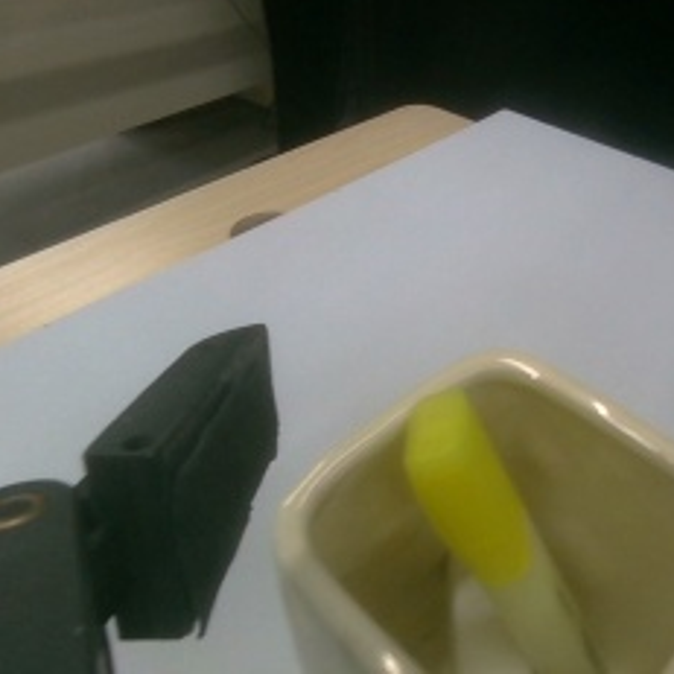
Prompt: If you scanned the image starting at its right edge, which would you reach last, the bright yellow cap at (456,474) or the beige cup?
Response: The bright yellow cap

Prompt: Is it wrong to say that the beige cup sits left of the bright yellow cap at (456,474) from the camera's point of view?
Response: Yes

